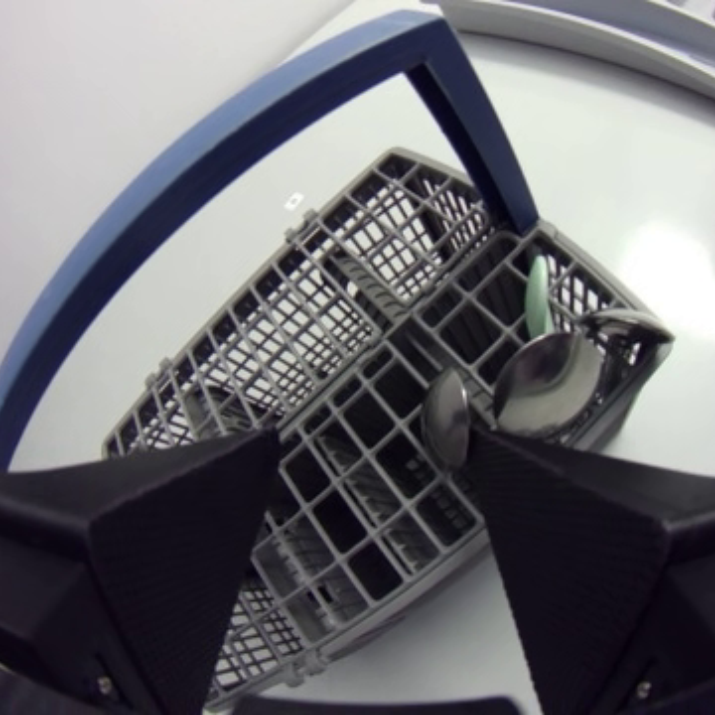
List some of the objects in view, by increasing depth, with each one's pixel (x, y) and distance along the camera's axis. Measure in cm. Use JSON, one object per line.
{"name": "metal spoon", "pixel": [547, 386], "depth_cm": 10.4}
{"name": "metal spoon", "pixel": [628, 326], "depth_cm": 10.6}

